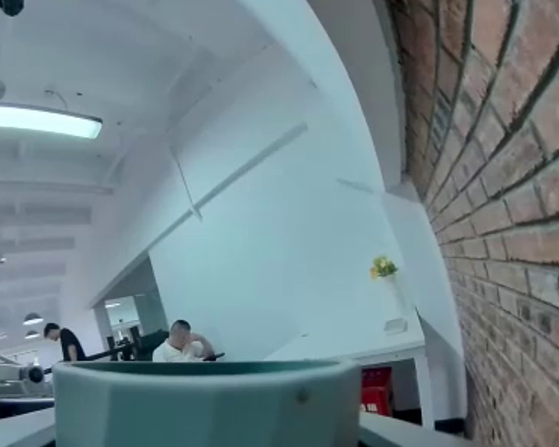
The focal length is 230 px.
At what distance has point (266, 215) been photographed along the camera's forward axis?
1752 millimetres

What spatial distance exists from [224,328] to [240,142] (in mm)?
1597

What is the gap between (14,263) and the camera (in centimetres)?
222.6

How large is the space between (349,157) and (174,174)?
163.3 cm

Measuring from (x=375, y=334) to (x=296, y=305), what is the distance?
69.0 cm

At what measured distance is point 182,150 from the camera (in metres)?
2.15

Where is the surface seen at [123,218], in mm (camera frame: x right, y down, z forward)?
(-2087, -174, 2677)

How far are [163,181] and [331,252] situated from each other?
1827 millimetres

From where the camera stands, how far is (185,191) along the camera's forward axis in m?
2.11

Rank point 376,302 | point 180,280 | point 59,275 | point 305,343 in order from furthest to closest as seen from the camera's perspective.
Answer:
point 59,275, point 180,280, point 376,302, point 305,343

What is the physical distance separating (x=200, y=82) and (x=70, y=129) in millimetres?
1222

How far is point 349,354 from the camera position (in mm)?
836

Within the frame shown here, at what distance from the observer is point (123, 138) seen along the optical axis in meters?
2.21

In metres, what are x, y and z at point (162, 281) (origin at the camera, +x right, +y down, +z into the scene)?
(-1.323, 0.631, 2.309)

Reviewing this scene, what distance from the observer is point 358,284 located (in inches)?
56.07

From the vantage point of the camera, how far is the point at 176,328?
1.64m

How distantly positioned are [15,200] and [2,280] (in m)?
1.96

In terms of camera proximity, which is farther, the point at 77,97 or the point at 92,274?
the point at 92,274

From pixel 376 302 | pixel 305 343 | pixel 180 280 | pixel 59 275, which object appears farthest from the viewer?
pixel 59 275

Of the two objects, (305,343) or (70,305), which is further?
(70,305)

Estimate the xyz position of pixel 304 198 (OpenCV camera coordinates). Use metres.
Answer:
(0.170, -0.170, 1.632)

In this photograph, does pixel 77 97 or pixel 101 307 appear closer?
pixel 77 97

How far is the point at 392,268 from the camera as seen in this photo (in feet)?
3.96
